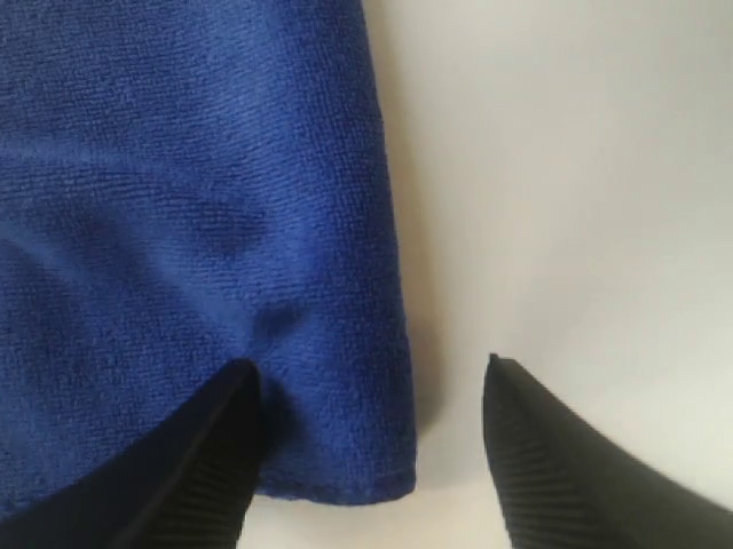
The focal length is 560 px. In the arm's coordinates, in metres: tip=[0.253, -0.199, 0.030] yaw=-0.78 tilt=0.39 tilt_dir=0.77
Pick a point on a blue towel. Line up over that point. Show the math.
Blue towel: pixel (197, 222)
Spot straight below the gripper: (372, 399)
Offset right in the picture ≈ -0.037 m
Offset up in the picture ≈ 0.037 m
Picture right, in the arm's axes = (cos(yaw), sin(yaw)) = (cos(-0.78), sin(-0.78)) = (0.711, -0.703)
Picture up, in the arm's axes = (-sin(yaw), cos(yaw)) = (0.703, 0.711)
Move = offset right * picture right + offset up * picture up = -0.037 * (0.711, -0.703) + 0.037 * (0.703, 0.711) = (0.000, 0.052) m
Goal = tip + move = (0.253, -0.199) + (0.000, 0.052) = (0.253, -0.147) m
Length of the move = sqrt(0.000^2 + 0.052^2) = 0.052 m
Lined up to begin with (within 0.02 m)? 0.052 >= 0.02, so no
